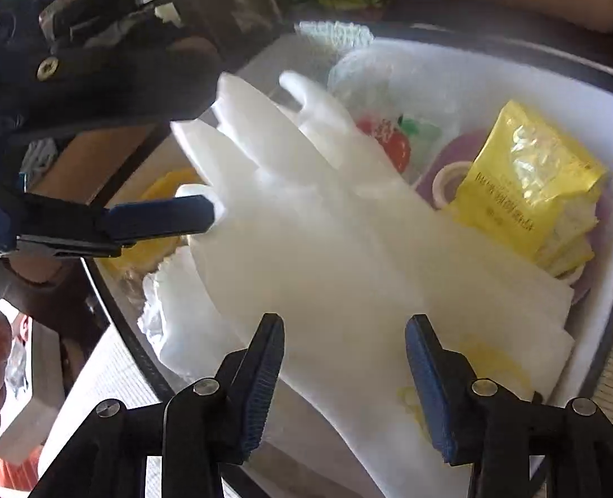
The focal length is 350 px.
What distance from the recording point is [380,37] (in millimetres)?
247

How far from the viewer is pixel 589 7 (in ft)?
1.40

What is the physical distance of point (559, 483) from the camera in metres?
0.04

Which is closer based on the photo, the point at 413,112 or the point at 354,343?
the point at 354,343

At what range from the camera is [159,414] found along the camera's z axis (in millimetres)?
74

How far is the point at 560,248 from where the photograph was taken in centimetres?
13.7

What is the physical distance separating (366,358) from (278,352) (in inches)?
1.61

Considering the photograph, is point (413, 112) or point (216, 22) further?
point (216, 22)

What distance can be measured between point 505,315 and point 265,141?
0.14m

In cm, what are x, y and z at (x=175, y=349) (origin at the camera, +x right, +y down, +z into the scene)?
(-5.8, 4.4, 13.9)

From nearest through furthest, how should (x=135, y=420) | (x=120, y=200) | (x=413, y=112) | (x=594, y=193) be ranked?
(x=135, y=420) → (x=594, y=193) → (x=413, y=112) → (x=120, y=200)

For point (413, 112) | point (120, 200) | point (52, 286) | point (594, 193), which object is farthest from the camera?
point (52, 286)

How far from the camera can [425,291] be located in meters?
0.14

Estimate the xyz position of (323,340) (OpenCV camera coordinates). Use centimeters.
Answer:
(0.6, 3.7, 13.6)

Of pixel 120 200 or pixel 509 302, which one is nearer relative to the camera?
pixel 509 302

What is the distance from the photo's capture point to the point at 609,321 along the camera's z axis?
0.09 m

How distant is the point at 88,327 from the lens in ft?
2.57

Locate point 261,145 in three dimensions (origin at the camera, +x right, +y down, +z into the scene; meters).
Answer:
(-0.022, -0.049, 0.159)

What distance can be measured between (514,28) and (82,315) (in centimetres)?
135.8

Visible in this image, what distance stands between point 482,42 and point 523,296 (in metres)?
0.18

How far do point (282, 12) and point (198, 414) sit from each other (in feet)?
4.29

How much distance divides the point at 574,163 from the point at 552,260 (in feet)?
0.17

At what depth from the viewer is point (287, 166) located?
15.5 centimetres
